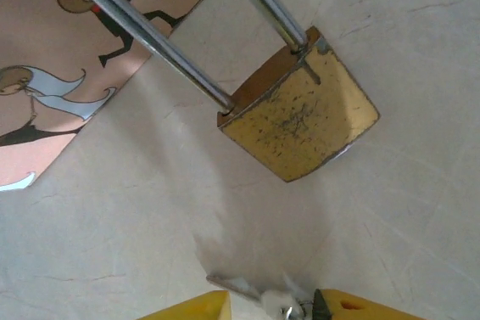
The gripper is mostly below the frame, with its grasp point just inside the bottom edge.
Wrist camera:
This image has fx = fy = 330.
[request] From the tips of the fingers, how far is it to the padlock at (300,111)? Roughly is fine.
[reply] The padlock at (300,111) is 2 in away.
